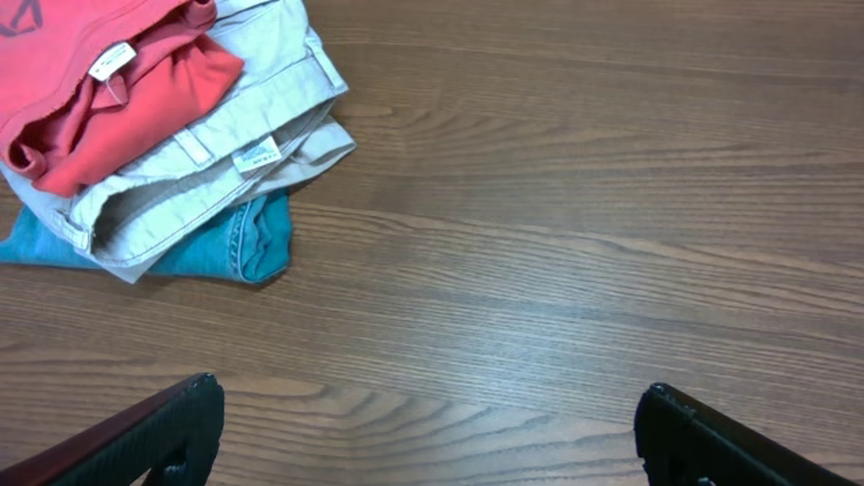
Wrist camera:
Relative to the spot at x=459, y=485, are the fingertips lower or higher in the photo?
higher
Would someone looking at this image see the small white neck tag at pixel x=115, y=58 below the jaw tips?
no
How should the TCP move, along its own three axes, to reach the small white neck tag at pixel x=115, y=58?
left: 0.213 meters / up: 0.056 meters / forward: 0.244 meters
